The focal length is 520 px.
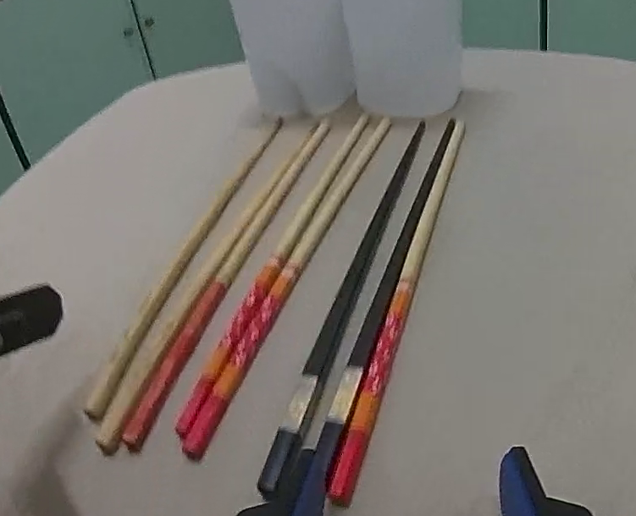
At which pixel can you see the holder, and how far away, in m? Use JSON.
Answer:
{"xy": [362, 14], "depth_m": 0.292}

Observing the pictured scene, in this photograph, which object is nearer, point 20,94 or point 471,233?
point 471,233

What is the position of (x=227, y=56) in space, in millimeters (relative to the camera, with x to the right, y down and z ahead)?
(-351, -740, 1795)

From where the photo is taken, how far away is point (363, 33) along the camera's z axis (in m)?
0.30

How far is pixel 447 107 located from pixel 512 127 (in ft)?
0.16

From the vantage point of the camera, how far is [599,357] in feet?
0.48

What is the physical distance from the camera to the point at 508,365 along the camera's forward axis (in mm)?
155

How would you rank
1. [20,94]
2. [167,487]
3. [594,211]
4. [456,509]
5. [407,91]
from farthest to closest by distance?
[20,94]
[407,91]
[594,211]
[167,487]
[456,509]

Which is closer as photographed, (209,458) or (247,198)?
(209,458)

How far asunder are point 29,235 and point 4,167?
4.255ft

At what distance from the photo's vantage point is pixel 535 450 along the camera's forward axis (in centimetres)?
12.9

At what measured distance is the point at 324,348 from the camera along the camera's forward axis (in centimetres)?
17.3

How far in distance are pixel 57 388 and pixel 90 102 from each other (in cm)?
151.6

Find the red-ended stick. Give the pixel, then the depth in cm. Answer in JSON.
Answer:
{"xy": [404, 293], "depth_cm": 18.6}

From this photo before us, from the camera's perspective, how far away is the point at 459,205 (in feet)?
0.76

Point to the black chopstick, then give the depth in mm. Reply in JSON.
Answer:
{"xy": [362, 277], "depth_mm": 203}

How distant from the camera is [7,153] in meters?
1.34

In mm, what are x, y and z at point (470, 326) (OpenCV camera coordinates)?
(52, 23, 172)

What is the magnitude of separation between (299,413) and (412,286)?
6.7 centimetres

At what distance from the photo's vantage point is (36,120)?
1.37m
